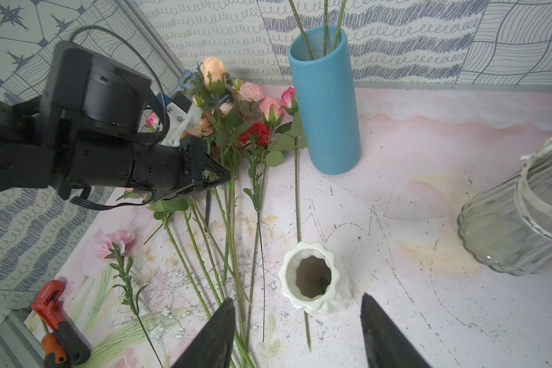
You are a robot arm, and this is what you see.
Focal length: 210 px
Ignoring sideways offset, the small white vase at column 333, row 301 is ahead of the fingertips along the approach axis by 6 centimeters.
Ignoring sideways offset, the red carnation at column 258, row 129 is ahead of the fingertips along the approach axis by 39 centimeters.
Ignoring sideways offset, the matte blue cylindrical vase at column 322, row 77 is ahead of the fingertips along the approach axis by 22 centimeters.
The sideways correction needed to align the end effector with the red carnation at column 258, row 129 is 8 centimeters left.
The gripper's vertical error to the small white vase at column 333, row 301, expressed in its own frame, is 8 centimeters down.
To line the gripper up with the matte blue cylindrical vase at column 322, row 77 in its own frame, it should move 3 centimeters right and 8 centimeters up.
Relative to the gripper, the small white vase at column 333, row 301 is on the right.
